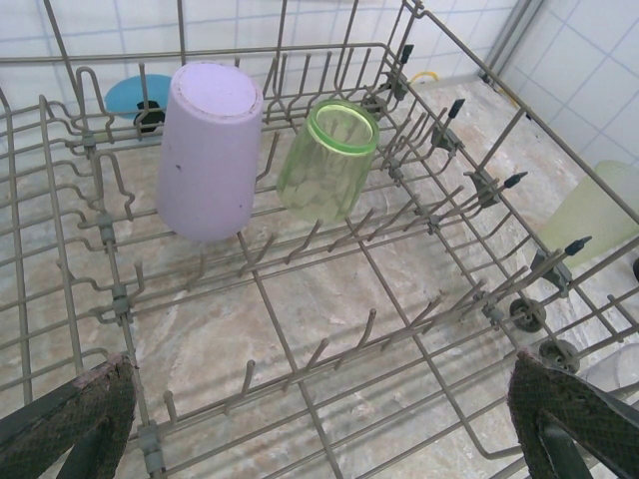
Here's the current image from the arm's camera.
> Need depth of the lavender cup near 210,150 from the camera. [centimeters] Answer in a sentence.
The lavender cup near 210,150 has a depth from the camera of 26.4 centimeters.
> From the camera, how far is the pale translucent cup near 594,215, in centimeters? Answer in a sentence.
Measured from the camera, the pale translucent cup near 594,215 is 41.0 centimeters away.
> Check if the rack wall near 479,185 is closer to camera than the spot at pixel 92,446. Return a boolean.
False
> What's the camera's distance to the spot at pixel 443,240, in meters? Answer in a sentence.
In this image, the depth of the spot at pixel 443,240 is roughly 0.408 meters.
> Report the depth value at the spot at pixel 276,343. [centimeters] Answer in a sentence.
The spot at pixel 276,343 lies at roughly 34.5 centimeters from the camera.
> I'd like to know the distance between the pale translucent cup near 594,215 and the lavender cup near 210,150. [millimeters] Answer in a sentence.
As the crow flies, the pale translucent cup near 594,215 to the lavender cup near 210,150 is 395 millimeters.
